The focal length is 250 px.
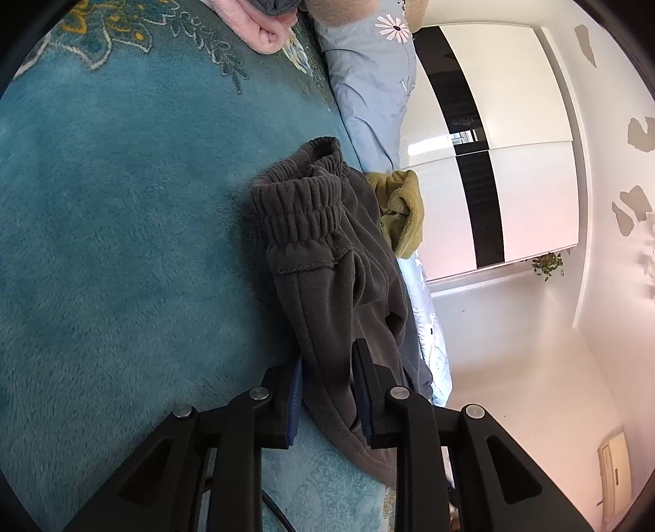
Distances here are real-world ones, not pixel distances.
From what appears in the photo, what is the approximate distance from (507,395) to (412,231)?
240.0cm

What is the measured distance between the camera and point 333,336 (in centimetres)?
11.7

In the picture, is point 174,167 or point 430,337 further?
point 430,337

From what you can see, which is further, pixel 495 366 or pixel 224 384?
pixel 495 366

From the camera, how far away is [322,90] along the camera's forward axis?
45.9 cm

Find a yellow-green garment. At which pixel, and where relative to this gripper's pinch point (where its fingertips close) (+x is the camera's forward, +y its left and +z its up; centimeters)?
(403, 213), offset (43.5, -18.6, 19.6)

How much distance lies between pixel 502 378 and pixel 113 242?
9.639ft

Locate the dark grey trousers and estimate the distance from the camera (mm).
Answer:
[327,262], 114 mm

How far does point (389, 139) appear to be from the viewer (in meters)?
0.695

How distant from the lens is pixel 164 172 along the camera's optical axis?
8.3 centimetres

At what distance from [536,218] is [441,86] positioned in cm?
134.3

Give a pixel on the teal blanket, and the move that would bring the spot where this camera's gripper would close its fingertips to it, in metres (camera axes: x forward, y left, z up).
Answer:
(123, 246), offset (-0.068, 0.067, 0.046)

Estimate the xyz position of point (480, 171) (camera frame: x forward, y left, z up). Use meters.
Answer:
(1.531, -1.190, 0.844)

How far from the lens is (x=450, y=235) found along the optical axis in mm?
1884

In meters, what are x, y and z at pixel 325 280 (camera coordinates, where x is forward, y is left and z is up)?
(0.114, 0.000, 0.000)

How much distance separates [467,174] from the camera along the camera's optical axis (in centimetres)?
158.0

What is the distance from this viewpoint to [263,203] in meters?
0.109

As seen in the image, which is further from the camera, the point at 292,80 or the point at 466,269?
the point at 466,269

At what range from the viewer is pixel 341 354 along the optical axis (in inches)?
4.63

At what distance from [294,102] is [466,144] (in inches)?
70.78
